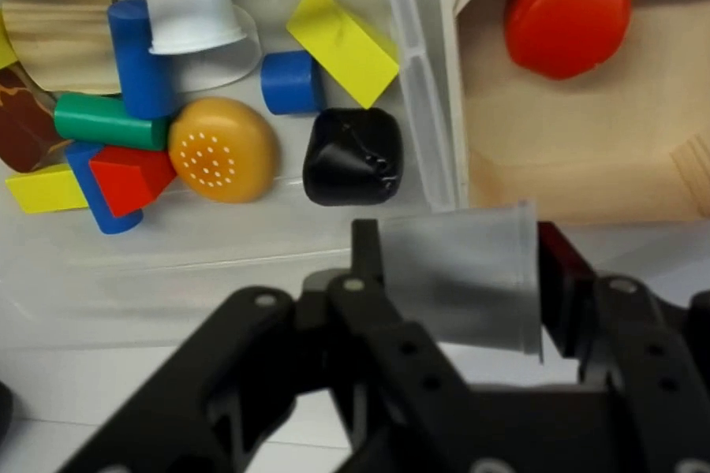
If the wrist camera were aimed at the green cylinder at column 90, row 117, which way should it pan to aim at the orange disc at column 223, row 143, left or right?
right
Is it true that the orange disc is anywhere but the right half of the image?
yes
